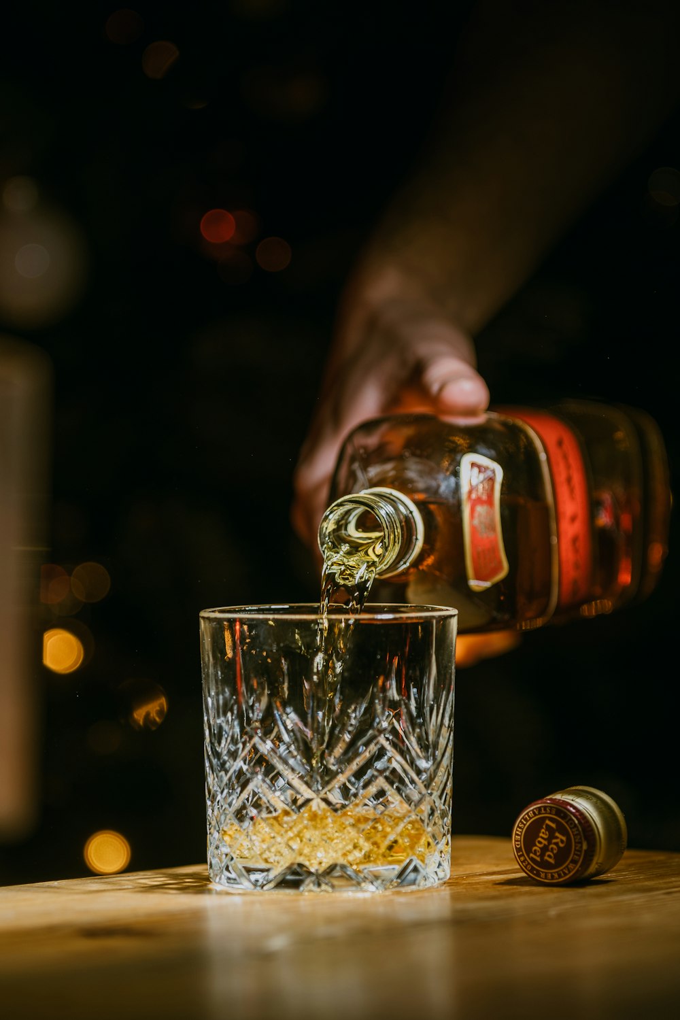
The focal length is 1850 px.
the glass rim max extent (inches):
3.4
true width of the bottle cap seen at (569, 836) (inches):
1.2
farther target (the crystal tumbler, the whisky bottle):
whisky bottle
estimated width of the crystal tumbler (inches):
3.5
